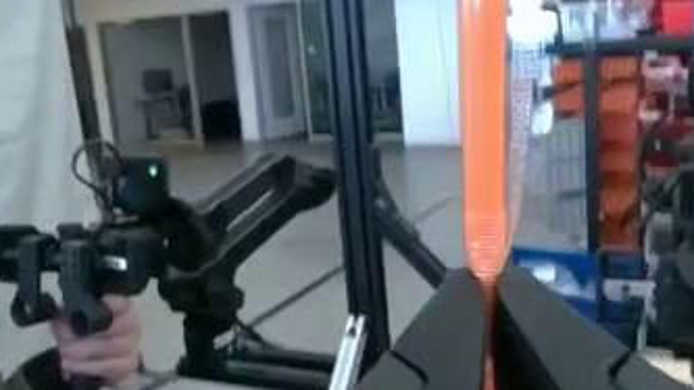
Measured from the camera, the spot at <46, 11> is 2.38 m away.
The distance from the camera to the spot at <288, 366> is 0.85 m.
Of the spot at <124, 38> and the spot at <169, 247>, the lower depth value goes to the spot at <169, 247>.
Of the pair the spot at <90, 17> and the spot at <592, 188>, the one farther out is the spot at <90, 17>.
The spot at <46, 11> lies at a distance from the spot at <592, 188> of about 2.08 m.
